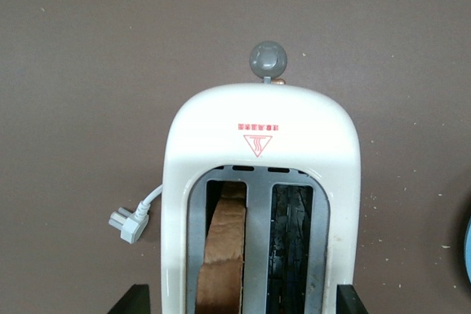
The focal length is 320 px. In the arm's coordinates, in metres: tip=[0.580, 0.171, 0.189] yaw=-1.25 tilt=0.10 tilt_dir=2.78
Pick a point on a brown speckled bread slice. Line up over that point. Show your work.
Brown speckled bread slice: at (220, 282)
Spot straight below the gripper: (244, 291)
Gap right in the picture ≈ -0.007 m
Gap up in the picture ≈ 0.017 m
Picture right, in the arm's axes = (cos(yaw), sin(yaw)) = (cos(-1.25), sin(-1.25)) = (0.315, -0.949)
Picture up, in the arm's axes = (-sin(yaw), cos(yaw)) = (0.949, 0.315)
Move = gap right × picture right + gap up × picture up = -0.007 × (0.315, -0.949) + 0.017 × (0.949, 0.315) = (0.014, 0.012) m
Goal = tip + move = (0.580, 0.171) + (0.014, 0.012) = (0.594, 0.183) m
Length of the move = √(0.014² + 0.012²) = 0.018 m
Lined up before moving (within 0.02 m)? 0.018 < 0.02, so yes
